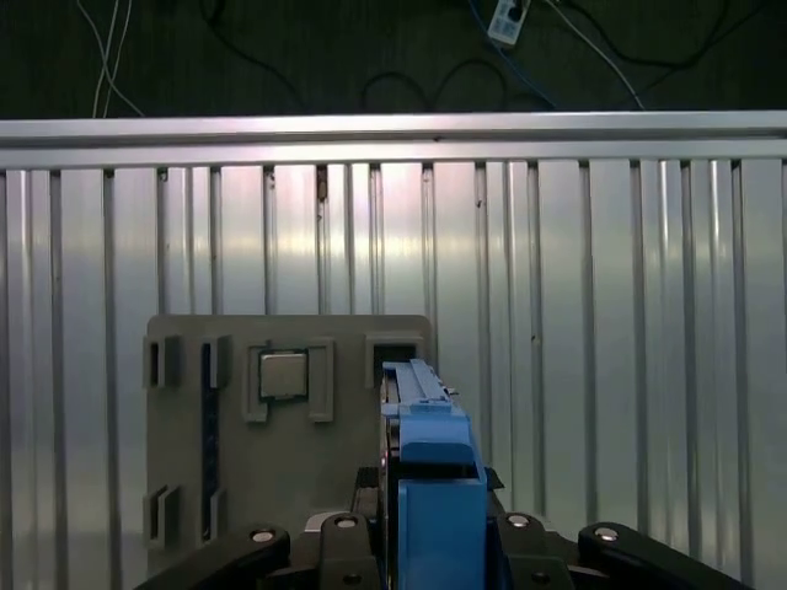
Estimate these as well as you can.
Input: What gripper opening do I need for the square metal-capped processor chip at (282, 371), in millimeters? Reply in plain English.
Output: The width of the square metal-capped processor chip at (282, 371) is 33 millimeters.
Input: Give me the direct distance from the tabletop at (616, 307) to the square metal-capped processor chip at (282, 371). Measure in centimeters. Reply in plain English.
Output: Between the tabletop at (616, 307) and the square metal-capped processor chip at (282, 371), the distance is 25.5 centimeters.
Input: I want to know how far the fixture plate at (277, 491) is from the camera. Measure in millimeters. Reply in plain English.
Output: The depth of the fixture plate at (277, 491) is 356 millimeters.
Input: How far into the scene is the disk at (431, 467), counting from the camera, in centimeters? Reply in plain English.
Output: Relative to the camera, the disk at (431, 467) sits at a depth of 11.7 centimeters.
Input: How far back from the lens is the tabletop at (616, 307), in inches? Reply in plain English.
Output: From the lens, the tabletop at (616, 307) is about 14.6 inches away.
